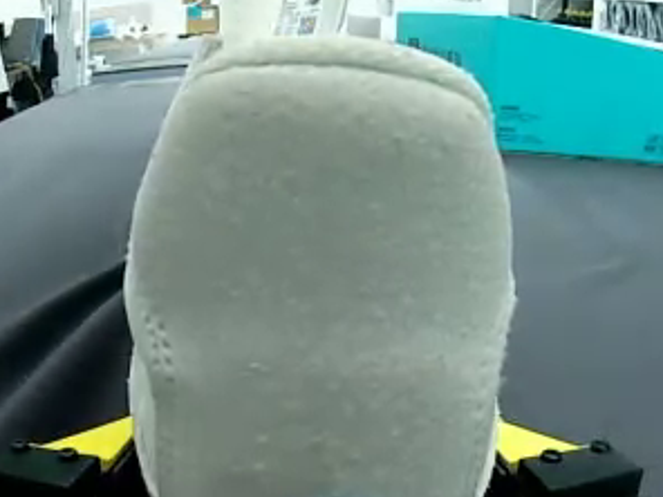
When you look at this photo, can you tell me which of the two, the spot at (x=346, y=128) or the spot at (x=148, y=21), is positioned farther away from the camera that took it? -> The spot at (x=148, y=21).
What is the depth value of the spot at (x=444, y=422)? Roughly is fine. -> 6 centimetres.
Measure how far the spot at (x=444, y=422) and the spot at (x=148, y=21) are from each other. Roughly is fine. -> 495 centimetres.
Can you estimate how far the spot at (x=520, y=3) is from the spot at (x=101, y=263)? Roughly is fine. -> 518 centimetres.
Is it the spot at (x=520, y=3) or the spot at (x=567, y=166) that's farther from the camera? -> The spot at (x=520, y=3).
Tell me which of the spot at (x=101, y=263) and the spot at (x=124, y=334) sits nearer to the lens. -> The spot at (x=124, y=334).
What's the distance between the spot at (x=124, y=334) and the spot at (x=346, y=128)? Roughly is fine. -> 16 centimetres.
